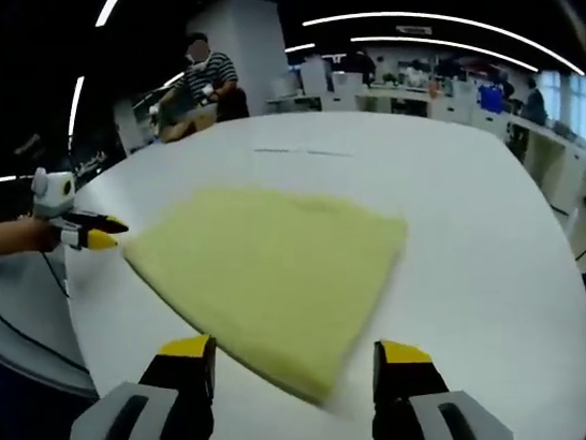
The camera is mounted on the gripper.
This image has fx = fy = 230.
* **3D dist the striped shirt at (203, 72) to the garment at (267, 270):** 1.8 m
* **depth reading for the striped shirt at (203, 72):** 1.4 m
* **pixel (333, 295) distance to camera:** 0.2 m
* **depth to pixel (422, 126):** 0.7 m
